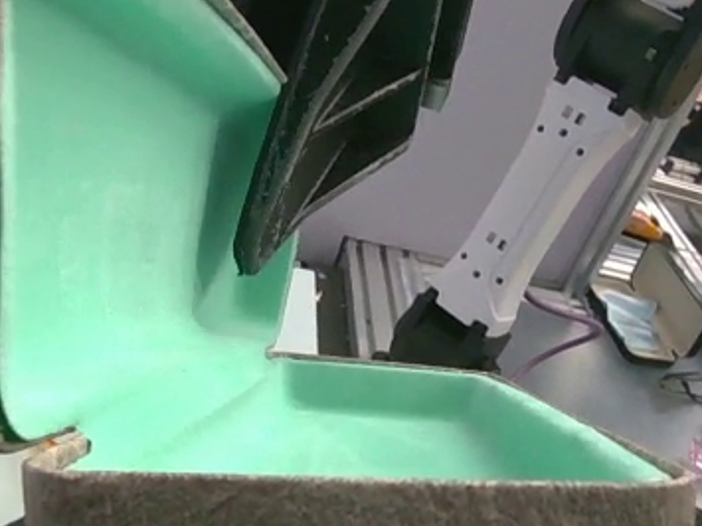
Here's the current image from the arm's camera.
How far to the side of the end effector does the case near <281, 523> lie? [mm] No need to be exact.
Left 7 millimetres

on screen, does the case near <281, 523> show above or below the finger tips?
Below

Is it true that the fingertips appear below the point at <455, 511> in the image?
No

